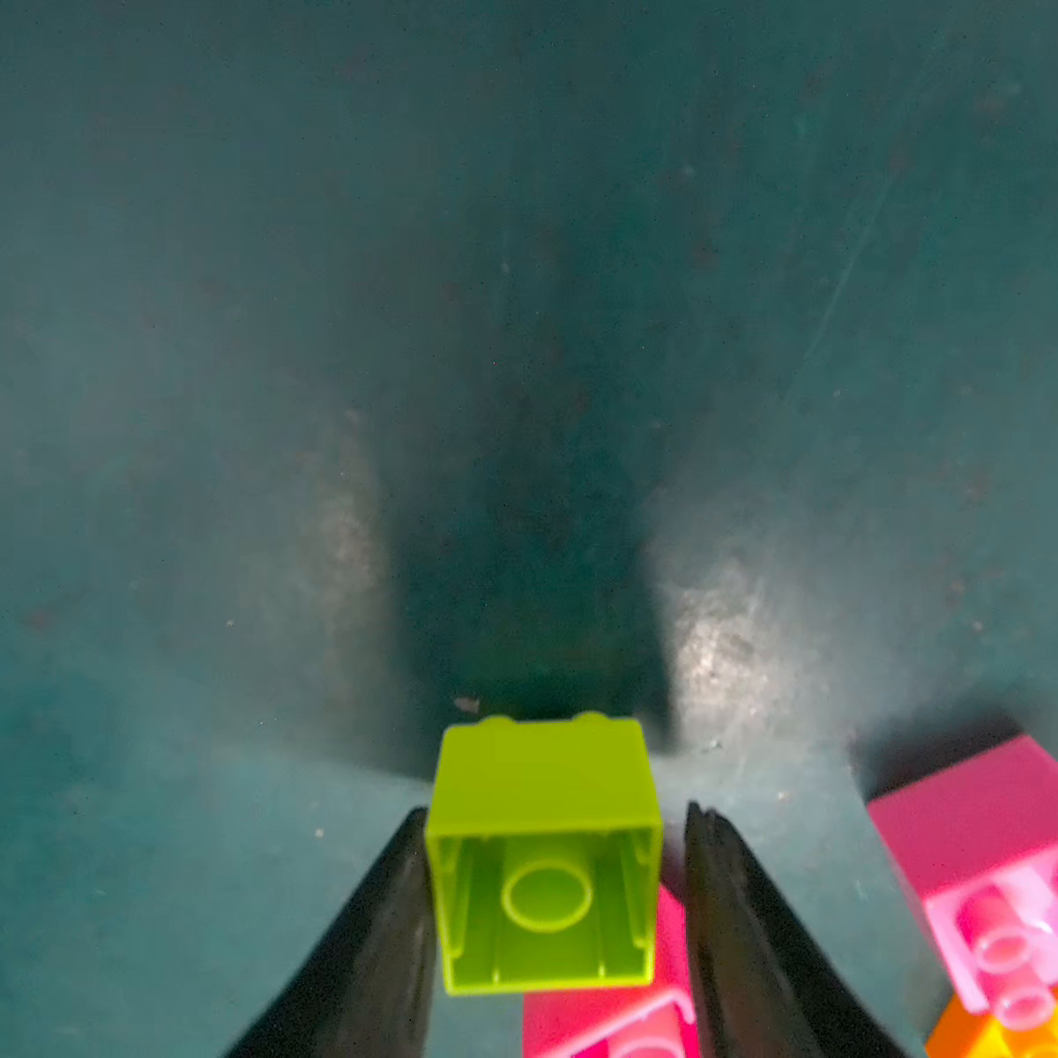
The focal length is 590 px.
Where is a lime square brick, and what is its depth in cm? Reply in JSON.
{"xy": [546, 809], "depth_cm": 7.6}
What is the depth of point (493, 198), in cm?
7.2
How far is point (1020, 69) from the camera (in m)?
0.069
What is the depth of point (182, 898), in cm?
10.9
